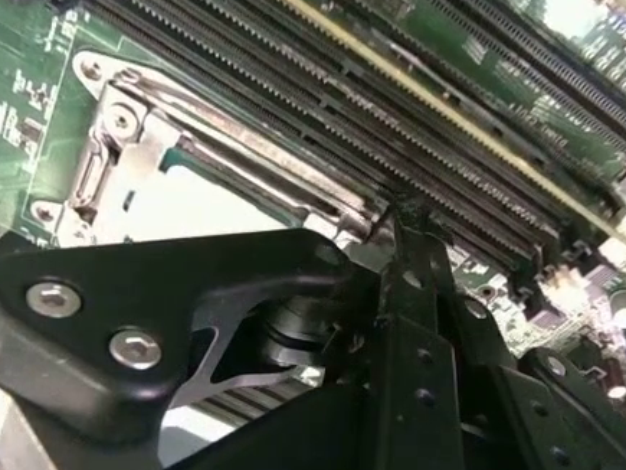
* **depth of the spot at x=223, y=265 (inches):** 4
* **greater camera distance (the spot at x=28, y=418, the spot at x=12, y=113):** spot at x=12, y=113
* **nearer to lens (the spot at x=285, y=359 / the spot at x=523, y=241):** spot at x=285, y=359
* **the spot at x=245, y=428 observed depth (inches):** 3
* **the spot at x=223, y=265 / the spot at x=285, y=359 distance (inches):** 1
* **range to the spot at x=298, y=36 (inches):** 5
